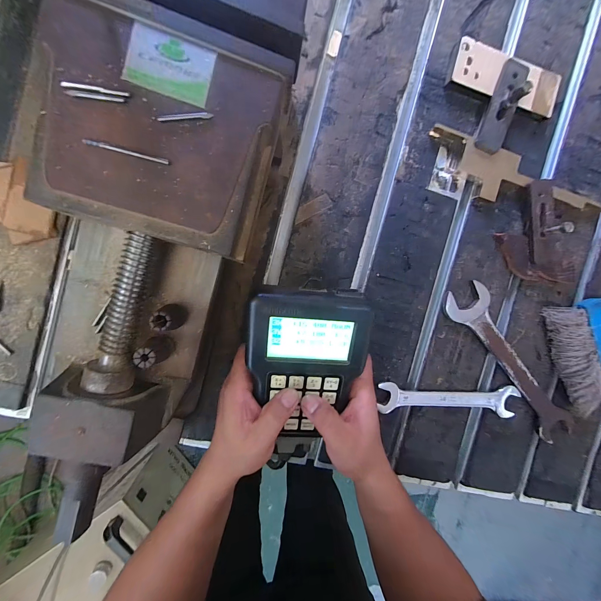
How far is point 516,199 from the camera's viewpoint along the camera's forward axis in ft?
1.02

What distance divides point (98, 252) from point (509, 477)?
0.54 meters

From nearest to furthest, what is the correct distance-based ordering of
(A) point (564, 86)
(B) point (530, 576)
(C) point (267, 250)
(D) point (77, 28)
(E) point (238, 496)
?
(D) point (77, 28)
(C) point (267, 250)
(A) point (564, 86)
(E) point (238, 496)
(B) point (530, 576)

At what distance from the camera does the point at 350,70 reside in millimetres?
277

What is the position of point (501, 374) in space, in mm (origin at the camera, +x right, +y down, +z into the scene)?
(260, 96, 330)

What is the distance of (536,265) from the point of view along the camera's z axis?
0.32m

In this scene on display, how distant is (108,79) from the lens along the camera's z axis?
6.14 inches

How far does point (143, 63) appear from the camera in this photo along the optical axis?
0.16 m

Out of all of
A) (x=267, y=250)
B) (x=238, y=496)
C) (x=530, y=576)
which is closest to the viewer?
(x=267, y=250)

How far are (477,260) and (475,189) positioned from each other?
0.09 metres

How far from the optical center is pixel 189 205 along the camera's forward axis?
0.17m

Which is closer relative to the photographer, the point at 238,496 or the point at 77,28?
the point at 77,28

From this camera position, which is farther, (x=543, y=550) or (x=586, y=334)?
(x=543, y=550)

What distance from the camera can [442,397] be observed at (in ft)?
1.03

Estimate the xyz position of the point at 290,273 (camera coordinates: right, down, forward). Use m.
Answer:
(-0.011, -0.030, 0.286)

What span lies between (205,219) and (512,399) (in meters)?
0.42

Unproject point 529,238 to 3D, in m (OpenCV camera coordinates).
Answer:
(0.278, -0.075, 0.311)

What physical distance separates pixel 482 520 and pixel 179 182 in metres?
1.77

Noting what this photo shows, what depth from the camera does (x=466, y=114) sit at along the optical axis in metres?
0.30

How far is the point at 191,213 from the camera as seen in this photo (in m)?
0.17

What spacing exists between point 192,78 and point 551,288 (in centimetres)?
44.3

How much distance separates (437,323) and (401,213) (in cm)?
14.0

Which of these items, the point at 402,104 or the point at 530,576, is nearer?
the point at 402,104
